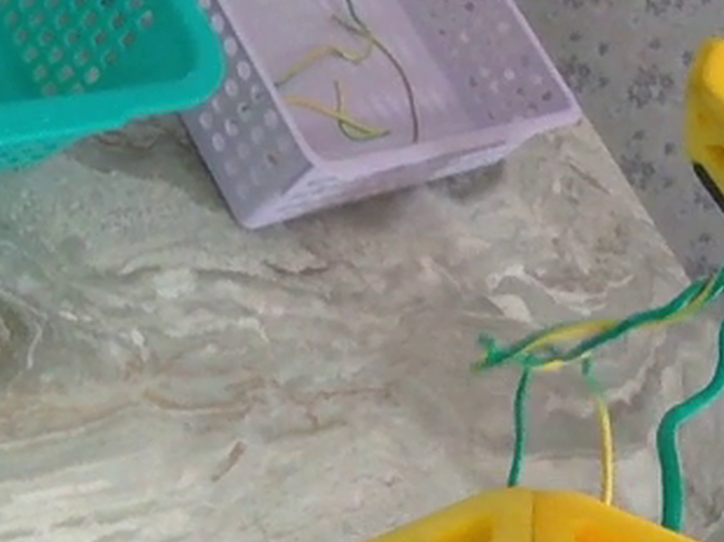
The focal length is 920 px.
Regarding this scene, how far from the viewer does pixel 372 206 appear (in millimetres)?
579

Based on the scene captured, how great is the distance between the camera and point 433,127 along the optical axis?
2.128 feet

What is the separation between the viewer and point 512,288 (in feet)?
2.027

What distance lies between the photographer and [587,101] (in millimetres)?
870

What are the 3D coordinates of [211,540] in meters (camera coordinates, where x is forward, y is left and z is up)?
(0.424, 0.063, -0.117)

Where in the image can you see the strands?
[606,332]

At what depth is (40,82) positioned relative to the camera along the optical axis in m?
0.465

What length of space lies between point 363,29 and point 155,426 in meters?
0.337

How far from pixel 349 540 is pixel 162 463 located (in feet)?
0.324

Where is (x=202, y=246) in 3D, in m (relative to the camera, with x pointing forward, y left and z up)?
(0.495, 0.081, 0.013)

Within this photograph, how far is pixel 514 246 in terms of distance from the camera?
642 mm

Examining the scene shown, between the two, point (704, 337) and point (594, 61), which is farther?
point (594, 61)

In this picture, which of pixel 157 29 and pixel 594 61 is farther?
pixel 594 61

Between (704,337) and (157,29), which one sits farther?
(704,337)

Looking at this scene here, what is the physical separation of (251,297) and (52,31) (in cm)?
16.1

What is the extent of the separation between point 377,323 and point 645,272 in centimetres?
29.0

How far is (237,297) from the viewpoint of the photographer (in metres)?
0.492

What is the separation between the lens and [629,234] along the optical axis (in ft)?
2.417
